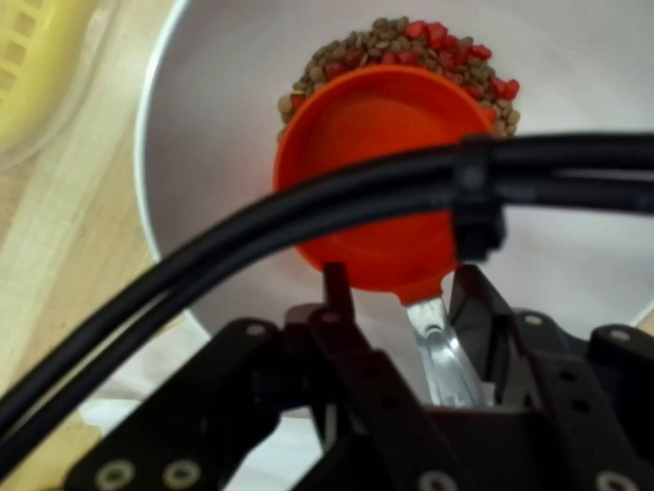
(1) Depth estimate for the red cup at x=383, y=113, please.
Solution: 18.4 cm
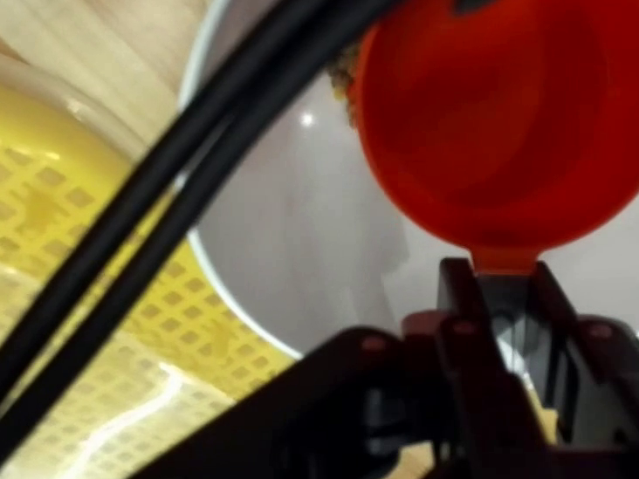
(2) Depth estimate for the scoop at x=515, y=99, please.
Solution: 18.0 cm
